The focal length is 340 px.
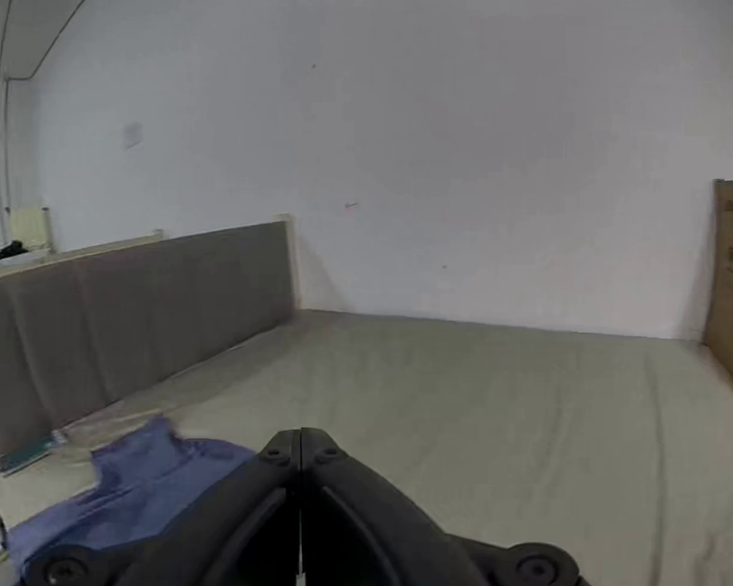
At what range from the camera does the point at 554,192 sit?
2.944 feet

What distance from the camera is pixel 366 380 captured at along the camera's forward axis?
0.753 m

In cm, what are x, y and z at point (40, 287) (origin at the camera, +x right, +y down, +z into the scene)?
(-63.4, -1.3, 45.3)

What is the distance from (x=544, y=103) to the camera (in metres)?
0.830

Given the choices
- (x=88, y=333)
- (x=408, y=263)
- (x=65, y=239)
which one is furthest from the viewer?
(x=65, y=239)

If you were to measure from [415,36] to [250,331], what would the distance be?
111.6cm

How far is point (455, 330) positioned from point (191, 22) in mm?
1842

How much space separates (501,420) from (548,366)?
27.1 cm

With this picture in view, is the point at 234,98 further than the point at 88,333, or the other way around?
the point at 234,98

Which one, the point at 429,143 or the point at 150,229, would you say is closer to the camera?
the point at 429,143

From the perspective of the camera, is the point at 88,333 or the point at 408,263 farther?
the point at 408,263

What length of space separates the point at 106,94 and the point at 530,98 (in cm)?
243.3

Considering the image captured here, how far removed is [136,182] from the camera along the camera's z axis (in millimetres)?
1592

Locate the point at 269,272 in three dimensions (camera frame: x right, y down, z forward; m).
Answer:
(-0.331, -0.071, 1.135)

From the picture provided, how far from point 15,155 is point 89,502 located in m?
4.434

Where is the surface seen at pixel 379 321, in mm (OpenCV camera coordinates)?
(44, 95, 1132)

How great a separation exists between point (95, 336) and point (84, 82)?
256.2 centimetres

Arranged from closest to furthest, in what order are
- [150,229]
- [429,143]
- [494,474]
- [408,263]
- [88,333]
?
[494,474] < [88,333] < [429,143] < [408,263] < [150,229]

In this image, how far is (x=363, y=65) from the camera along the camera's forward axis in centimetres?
99.7

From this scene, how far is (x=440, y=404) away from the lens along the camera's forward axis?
0.642 metres

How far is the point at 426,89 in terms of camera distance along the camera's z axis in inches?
37.56

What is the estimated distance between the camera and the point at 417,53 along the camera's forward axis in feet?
3.029

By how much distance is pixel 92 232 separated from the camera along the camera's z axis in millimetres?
1952
